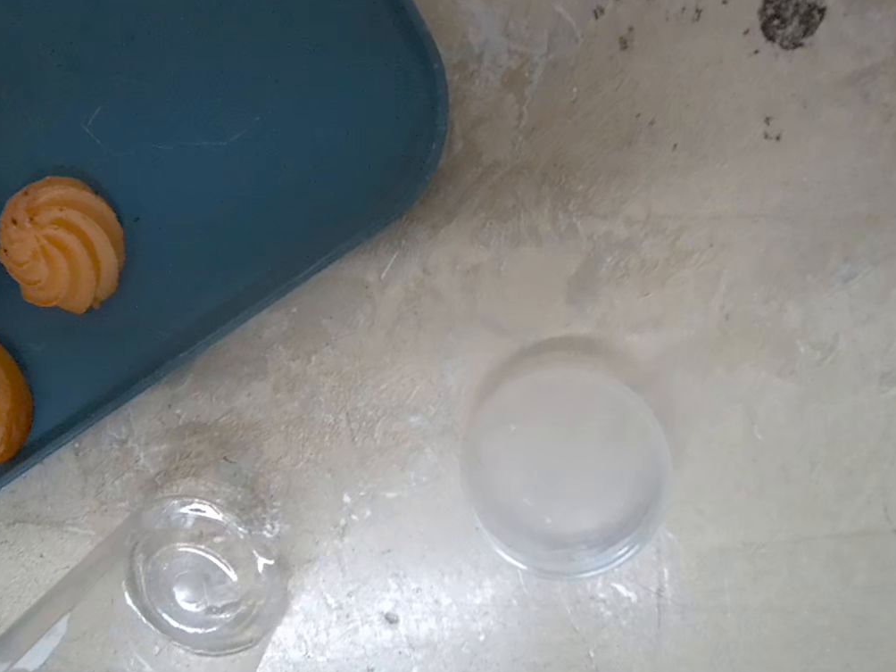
Q1. For the log: distance between the blue tray @ [124, 28] and the cookie @ [61, 246]? (Unit: inches) Roughly is fine. Answer in a sentence.
A1. Taking depth into account, the blue tray @ [124, 28] and the cookie @ [61, 246] are 3 inches apart.

Q2. How wide does the hand have to open to take the lid @ [568, 459]? (Unit: inches) Roughly is fine. Answer in a sentence.
A2. Measured across, the lid @ [568, 459] comes to 3 inches.

Q3. How far is the counter @ [864, 306] located from the lid @ [568, 459]? (Unit: inches) Roughly is fine. Answer in a sentence.
A3. From the counter @ [864, 306] to the lid @ [568, 459] it is 4 inches.

Q4. For a 2 inches opening, is the cookie @ [61, 246] narrow enough?
A4. yes

